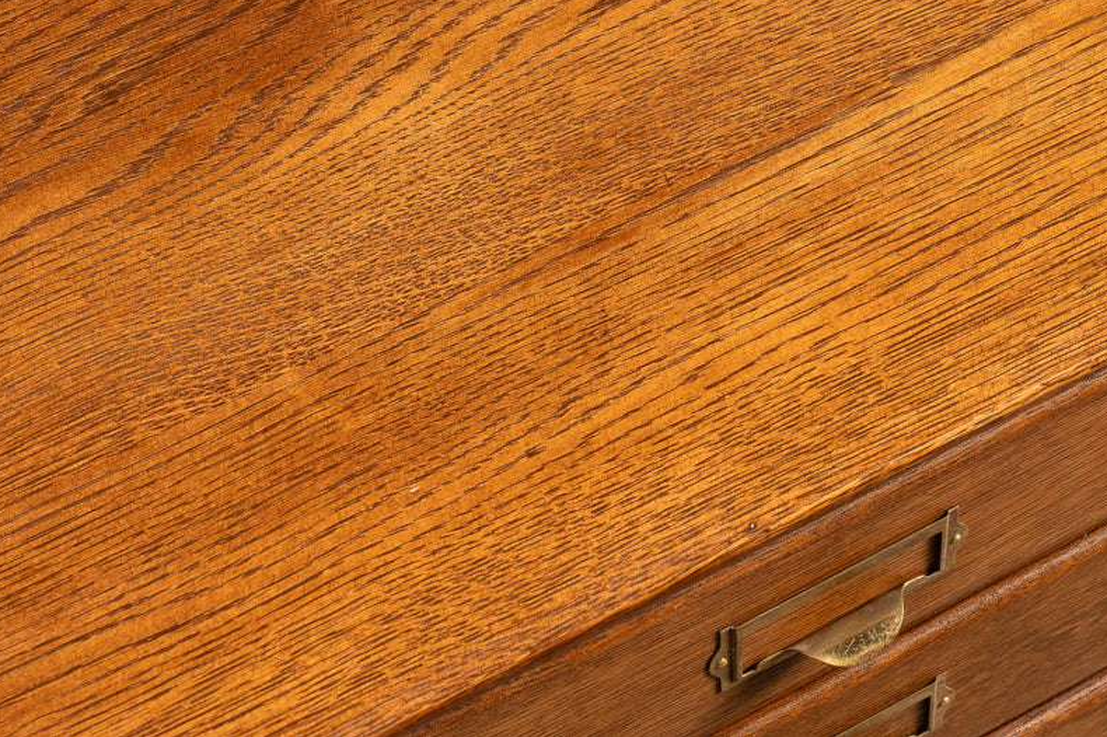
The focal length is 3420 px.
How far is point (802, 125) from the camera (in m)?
0.991
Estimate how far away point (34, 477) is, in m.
0.935
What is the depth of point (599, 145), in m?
0.992
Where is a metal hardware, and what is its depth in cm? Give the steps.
Pixel: (845, 627)
Edges: (716, 680), (967, 537)
Size in the image = sqrt((967 - 716)^2 + (680 - 537)^2) = 289 px
Actual size ≈ 8.4 cm
Depth = focal length * actual size / size in the image = 3420 * 8.4 / 289 = 99.4 cm
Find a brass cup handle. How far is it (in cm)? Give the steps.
Pixel: (859, 631)
Edges: (810, 657), (926, 577)
Size in the image = sqrt((926 - 810)^2 + (657 - 577)^2) = 141 px
Actual size ≈ 4.1 cm
Depth = focal length * actual size / size in the image = 3420 * 4.1 / 141 = 99.4 cm
